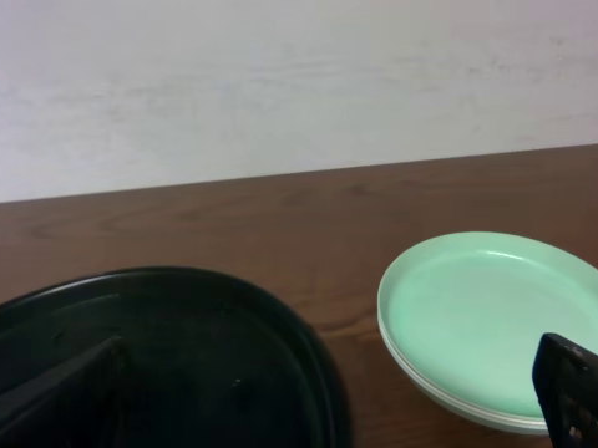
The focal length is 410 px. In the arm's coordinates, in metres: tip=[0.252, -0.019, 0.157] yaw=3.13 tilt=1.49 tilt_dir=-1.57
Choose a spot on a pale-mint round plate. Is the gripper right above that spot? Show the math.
Pale-mint round plate: pixel (484, 290)
Spot straight below the gripper: below the picture
Offset right in the picture ≈ 0.122 m
Offset up in the picture ≈ 0.214 m
Picture right, in the arm's axes = (cos(yaw), sin(yaw)) = (cos(3.13), sin(3.13)) = (-1.000, 0.012)
Picture up, in the arm's axes = (-sin(yaw), cos(yaw)) = (-0.012, -1.000)
Move = offset right × picture right + offset up × picture up = 0.122 × (-1.000, 0.012) + 0.214 × (-0.012, -1.000) = (-0.125, -0.213) m
Goal = tip + move = (0.252, -0.019) + (-0.125, -0.213) = (0.127, -0.232) m
Distance to move = √((-0.125)² + (-0.213)²) = 0.247 m
Lined up (within 0.02 m)? 0.247 ≥ 0.02, so no
